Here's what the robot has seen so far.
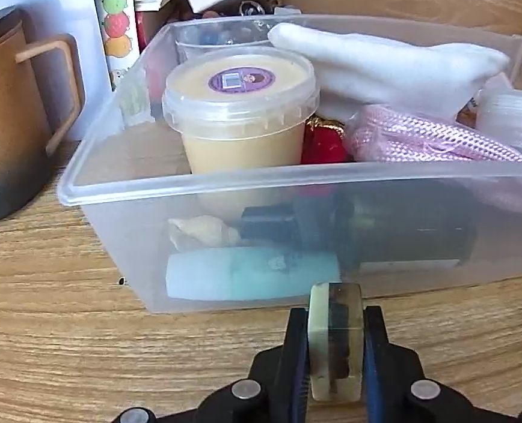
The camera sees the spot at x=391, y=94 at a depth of 15.3 centimeters.
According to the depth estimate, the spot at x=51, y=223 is 19.6 centimeters from the camera.
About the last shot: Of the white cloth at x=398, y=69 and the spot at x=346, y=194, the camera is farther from the white cloth at x=398, y=69.
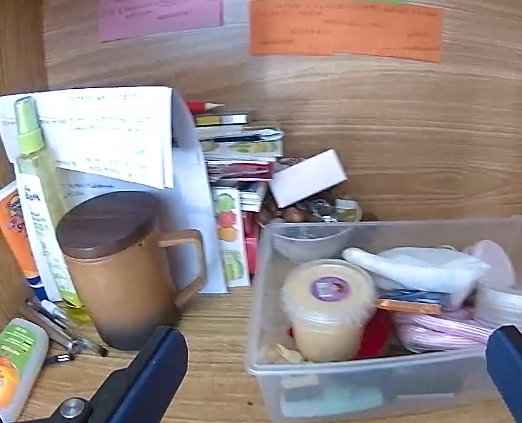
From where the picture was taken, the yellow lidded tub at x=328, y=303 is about 24.5 centimeters away.
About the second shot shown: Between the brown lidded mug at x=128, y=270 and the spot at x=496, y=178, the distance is 43.8 centimeters.
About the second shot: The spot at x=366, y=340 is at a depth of 27.0 centimeters.
